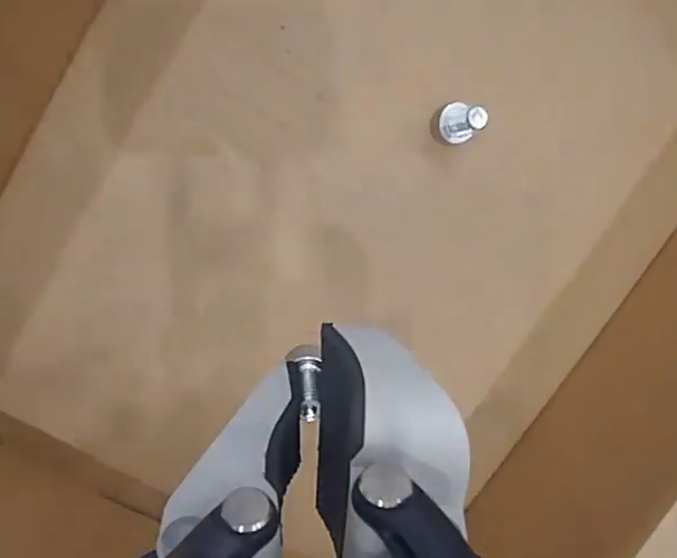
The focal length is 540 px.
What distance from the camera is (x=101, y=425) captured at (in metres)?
0.181

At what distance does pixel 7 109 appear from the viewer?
0.139 m

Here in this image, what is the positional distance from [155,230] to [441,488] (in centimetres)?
12.7

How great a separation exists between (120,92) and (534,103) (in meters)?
0.136

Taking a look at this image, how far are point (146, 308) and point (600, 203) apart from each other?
0.169m

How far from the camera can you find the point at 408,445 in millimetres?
93

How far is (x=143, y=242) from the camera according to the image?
0.176 meters

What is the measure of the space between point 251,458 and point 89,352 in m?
0.108

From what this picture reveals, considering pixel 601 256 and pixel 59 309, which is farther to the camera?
pixel 601 256

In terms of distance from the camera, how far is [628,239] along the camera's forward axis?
20.9 cm

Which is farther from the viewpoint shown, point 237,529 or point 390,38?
point 390,38

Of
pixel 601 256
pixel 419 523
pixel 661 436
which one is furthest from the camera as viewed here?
pixel 601 256

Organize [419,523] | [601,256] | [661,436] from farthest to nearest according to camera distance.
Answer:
1. [601,256]
2. [661,436]
3. [419,523]

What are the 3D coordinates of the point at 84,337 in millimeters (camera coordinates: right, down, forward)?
(-86, 22, 176)

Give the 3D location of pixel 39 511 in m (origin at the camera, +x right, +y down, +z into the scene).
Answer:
(-0.093, 0.073, 0.156)

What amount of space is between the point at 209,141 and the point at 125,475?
0.120m

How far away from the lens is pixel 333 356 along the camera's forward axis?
113 mm

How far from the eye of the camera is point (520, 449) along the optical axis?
8.43 inches

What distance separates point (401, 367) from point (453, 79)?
119 millimetres

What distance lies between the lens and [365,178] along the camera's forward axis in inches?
7.30

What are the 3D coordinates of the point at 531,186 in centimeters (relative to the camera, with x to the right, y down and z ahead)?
(6.8, -3.0, 19.7)

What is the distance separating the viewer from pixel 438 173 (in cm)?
19.0

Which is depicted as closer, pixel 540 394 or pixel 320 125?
pixel 320 125
